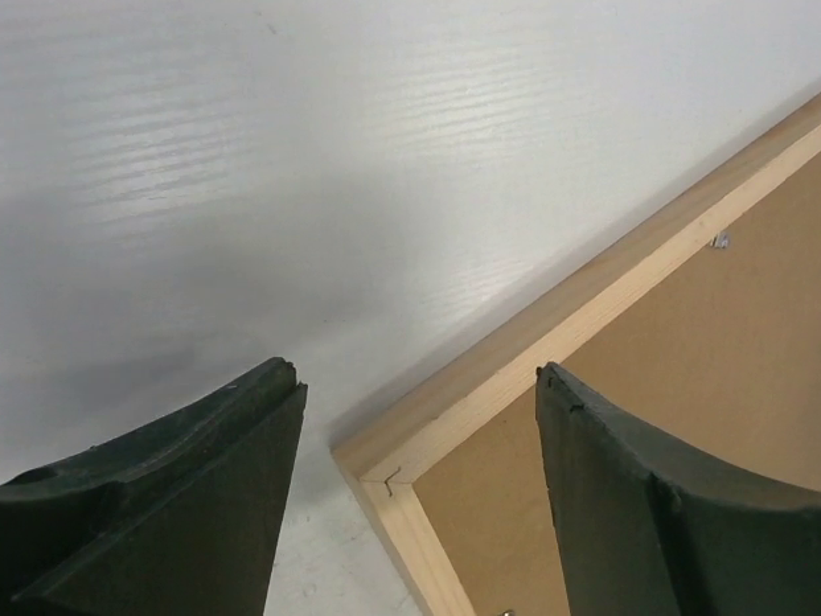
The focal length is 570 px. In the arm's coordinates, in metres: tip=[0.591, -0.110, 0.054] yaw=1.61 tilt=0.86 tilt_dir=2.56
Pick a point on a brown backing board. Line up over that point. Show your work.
Brown backing board: pixel (719, 358)
Going straight down, the gripper lands at: (350, 336)
Offset right in the image ≈ 0.202 m
Offset up in the image ≈ -0.040 m
Image right, in the arm's axes = (cos(yaw), sin(yaw)) = (cos(1.61), sin(1.61)) = (-0.039, 0.999)
Image up, in the arm's axes = (-sin(yaw), cos(yaw)) = (-0.999, -0.039)
Move = offset right × image right + offset up × image up = 0.202 × (-0.039, 0.999) + (-0.040) × (-0.999, -0.039) = (0.032, 0.203) m
Goal = tip + move = (0.591, -0.110) + (0.032, 0.203) = (0.623, 0.093) m
Distance to move = √(0.032² + 0.203²) = 0.206 m
Lined up before moving (within 0.02 m)? 0.206 ≥ 0.02, so no
